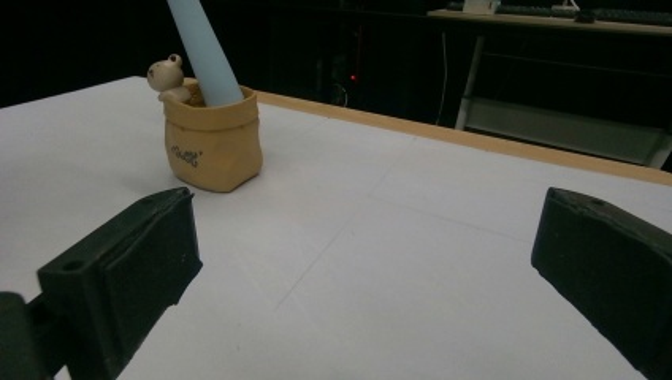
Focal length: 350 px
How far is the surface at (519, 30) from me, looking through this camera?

approximately 36.1 inches

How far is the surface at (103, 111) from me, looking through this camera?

approximately 18.3 inches

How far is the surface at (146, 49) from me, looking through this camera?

approximately 50.5 inches

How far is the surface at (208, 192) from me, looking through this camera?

approximately 11.7 inches

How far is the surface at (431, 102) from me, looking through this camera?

approximately 65.2 inches

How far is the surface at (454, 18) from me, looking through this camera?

approximately 38.6 inches

